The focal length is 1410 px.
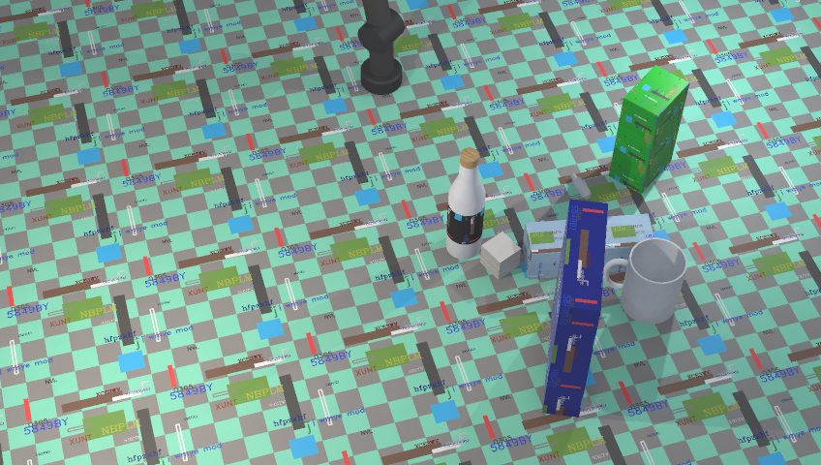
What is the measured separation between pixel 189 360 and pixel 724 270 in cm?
89.8

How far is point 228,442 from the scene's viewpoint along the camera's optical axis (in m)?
2.15

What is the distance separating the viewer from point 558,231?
2.33 metres

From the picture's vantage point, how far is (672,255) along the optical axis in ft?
7.49

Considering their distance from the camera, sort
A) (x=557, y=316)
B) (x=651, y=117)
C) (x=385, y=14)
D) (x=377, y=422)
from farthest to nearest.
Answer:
(x=385, y=14), (x=651, y=117), (x=377, y=422), (x=557, y=316)

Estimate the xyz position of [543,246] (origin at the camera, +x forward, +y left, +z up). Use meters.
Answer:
(2.311, -0.218, -0.023)

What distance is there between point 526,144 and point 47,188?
2.779 feet

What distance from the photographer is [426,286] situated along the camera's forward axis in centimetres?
234.3

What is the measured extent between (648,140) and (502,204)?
0.27m

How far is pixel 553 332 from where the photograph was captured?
83.47 inches

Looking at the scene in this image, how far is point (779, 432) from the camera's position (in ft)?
7.15

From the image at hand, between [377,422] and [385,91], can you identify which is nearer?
[377,422]

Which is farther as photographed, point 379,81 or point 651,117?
point 379,81

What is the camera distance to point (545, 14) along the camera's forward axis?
9.043 ft

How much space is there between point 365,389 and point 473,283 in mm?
273

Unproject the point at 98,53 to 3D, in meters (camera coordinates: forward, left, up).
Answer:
(2.670, 0.590, 0.337)

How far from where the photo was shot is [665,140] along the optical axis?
7.960 feet
